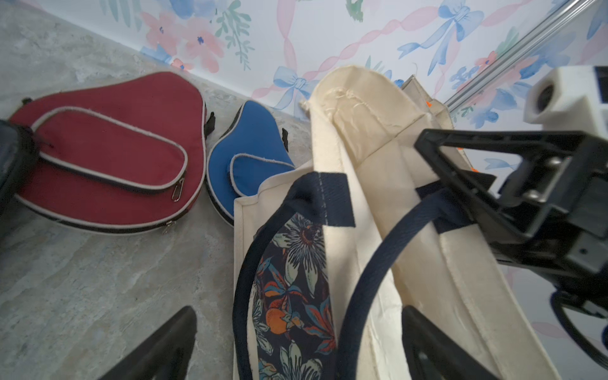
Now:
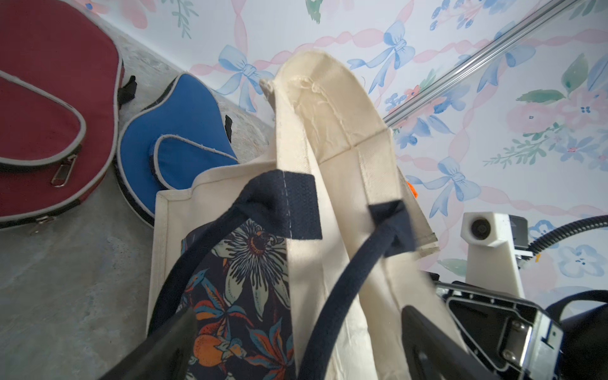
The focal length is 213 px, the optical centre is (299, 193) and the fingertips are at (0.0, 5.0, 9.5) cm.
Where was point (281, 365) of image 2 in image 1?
[331, 336]
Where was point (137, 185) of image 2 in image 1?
[221, 195]
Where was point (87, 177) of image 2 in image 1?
[191, 192]
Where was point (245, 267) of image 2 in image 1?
[299, 254]
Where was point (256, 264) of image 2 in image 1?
[307, 252]
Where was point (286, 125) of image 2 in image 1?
[321, 134]
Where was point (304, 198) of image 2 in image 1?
[338, 192]
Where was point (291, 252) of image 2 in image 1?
[327, 236]
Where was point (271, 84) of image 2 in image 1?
[307, 103]
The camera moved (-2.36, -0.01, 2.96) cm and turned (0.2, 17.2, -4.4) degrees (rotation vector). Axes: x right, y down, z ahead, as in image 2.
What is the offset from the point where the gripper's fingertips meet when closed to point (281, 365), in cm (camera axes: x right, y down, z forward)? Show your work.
Same point in image 1: (331, 336)
Lens distortion: small
Corrected for the turn = (331, 336) rotated by (-0.2, -17.2, 4.4) degrees = (255, 338)
Parallax in y = 338 - 365 = -27 px
Pixels from centre = 338 - 193 = 145 px
Depth = (focal length · move down - pixels from centre · move ahead) / parallax = (213 · (-0.01) - 145 · 2.96) / (-27) = (-2.13 - 429.2) / (-27) = -431.33 / (-27) = 16.0 cm
Right of the camera ≈ -1.4 cm
Down from the camera ≈ 12.1 cm
From the fingertips = (right, down, depth) - fingertips = (-1.4, 12.1, 16.0) - (0.0, 5.0, 9.5) = (-1.4, 7.1, 6.5) cm
If I closed now, would that point be between the fingertips? no
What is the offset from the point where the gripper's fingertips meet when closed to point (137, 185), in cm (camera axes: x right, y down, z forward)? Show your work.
Same point in image 1: (221, 195)
Lens distortion: small
Corrected for the turn = (221, 195) rotated by (-0.2, -17.2, 4.4) degrees = (137, 186)
Parallax in y = 186 - 185 = 1 px, too small to triangulate
Estimated depth ≈ 24.0 cm
Right of the camera = (x - centre x) · depth / focal length = (137 - 299) · 24.0 / 213 = -18.3 cm
Down from the camera = (y - centre y) · depth / focal length = (185 - 193) · 24.0 / 213 = -0.9 cm
From the fingertips = (right, down, depth) - fingertips = (-18.3, -0.9, 24.0) - (0.0, 5.0, 9.5) = (-18.3, -5.9, 14.5) cm
If I closed now, would that point be between the fingertips? no
